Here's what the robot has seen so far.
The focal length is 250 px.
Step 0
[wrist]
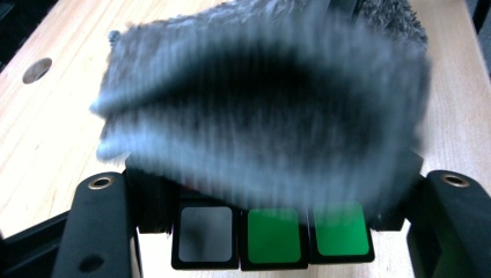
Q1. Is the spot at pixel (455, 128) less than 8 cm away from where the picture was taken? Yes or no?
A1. no

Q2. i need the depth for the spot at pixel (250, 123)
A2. 7.8 cm

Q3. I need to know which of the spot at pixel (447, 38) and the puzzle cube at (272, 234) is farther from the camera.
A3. the spot at pixel (447, 38)

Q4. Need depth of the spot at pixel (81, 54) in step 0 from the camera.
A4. 35.3 cm

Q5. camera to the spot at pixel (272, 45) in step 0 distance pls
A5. 7.3 cm

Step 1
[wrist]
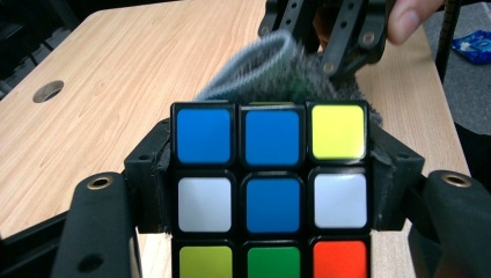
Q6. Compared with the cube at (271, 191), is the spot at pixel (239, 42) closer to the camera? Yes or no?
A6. no

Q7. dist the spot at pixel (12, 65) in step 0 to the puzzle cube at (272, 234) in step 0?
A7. 51.6 cm

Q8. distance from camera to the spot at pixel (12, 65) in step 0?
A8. 39.7 cm

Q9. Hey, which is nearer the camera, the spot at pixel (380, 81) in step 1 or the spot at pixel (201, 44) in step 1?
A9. the spot at pixel (380, 81) in step 1

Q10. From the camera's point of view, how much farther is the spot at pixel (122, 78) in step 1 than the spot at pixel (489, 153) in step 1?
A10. 8.3 cm

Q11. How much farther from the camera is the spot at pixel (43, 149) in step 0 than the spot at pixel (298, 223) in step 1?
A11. 19.9 cm

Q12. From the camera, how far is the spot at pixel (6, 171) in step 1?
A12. 29.6 cm

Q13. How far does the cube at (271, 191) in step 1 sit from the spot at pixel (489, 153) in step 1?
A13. 33.6 cm

